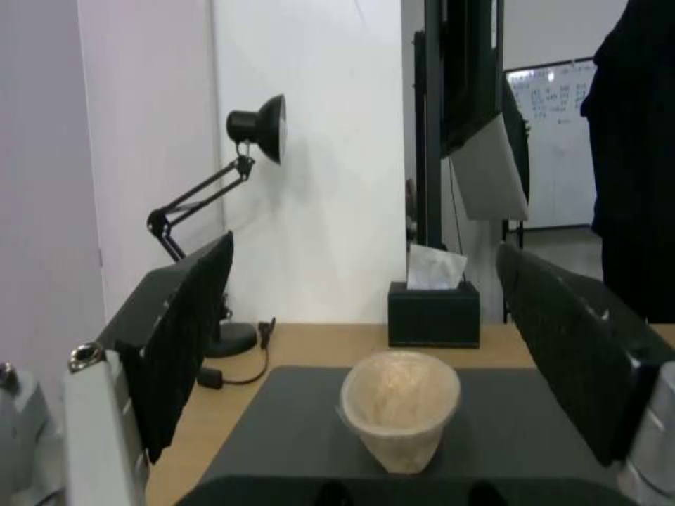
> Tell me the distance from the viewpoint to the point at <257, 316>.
It's roughly 102.3cm from the lens.
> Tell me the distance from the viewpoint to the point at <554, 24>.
It's roughly 272.7cm from the lens.
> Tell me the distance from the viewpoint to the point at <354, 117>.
It's roughly 92.6cm from the lens.
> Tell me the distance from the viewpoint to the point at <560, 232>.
It's roughly 274.8cm from the lens.
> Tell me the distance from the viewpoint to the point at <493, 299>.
It's roughly 301.9cm from the lens.
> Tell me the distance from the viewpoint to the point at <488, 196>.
It's roughly 199.6cm from the lens.
